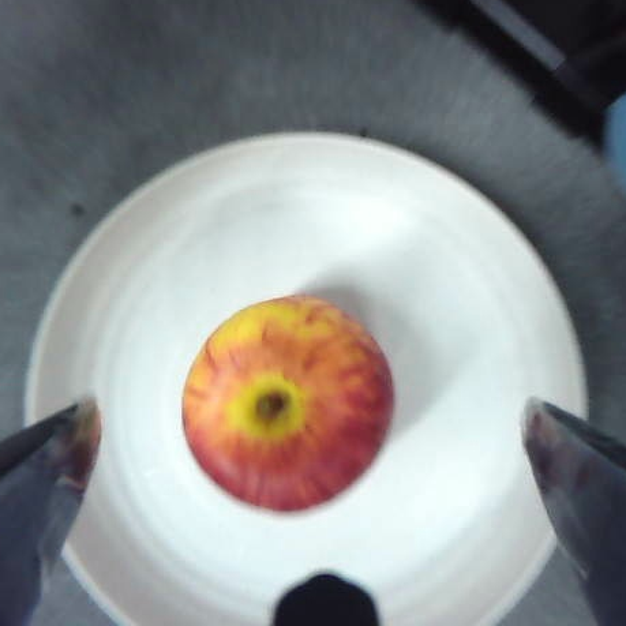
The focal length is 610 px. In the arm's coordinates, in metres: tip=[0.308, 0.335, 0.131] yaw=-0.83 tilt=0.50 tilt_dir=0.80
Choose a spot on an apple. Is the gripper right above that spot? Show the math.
Apple: pixel (288, 400)
Going straight down, the gripper lands at: (319, 407)
Error right in the image ≈ -0.009 m
Error up in the image ≈ 0.002 m
Image right, in the arm's axes = (cos(yaw), sin(yaw)) = (cos(-0.83), sin(-0.83)) = (0.675, -0.738)
Image up, in the arm's axes = (-sin(yaw), cos(yaw)) = (0.738, 0.675)
Move = error right × image right + error up × image up = -0.009 × (0.675, -0.738) + 0.002 × (0.738, 0.675) = (-0.005, 0.008) m
Target = tip + move = (0.308, 0.335) + (-0.005, 0.008) = (0.303, 0.343) m
Length of the move = √((-0.005)² + 0.008²) = 0.009 m
Lined up (within 0.02 m)? 0.009 < 0.02, so yes
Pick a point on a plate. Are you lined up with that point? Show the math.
Plate: pixel (347, 220)
Going straight down, the gripper lands at: (319, 407)
Error right in the image ≈ 0.009 m
Error up in the image ≈ 0.070 m
Image right, in the arm's axes = (cos(yaw), sin(yaw)) = (cos(-0.83), sin(-0.83)) = (0.675, -0.738)
Image up, in the arm's axes = (-sin(yaw), cos(yaw)) = (0.738, 0.675)
Move = error right × image right + error up × image up = 0.009 × (0.675, -0.738) + 0.070 × (0.738, 0.675) = (0.058, 0.041) m
Target = tip + move = (0.308, 0.335) + (0.058, 0.041) = (0.366, 0.376) m
Length of the move = √(0.058² + 0.041²) = 0.071 m
Lined up (within 0.02 m)? 0.071 ≥ 0.02, so no
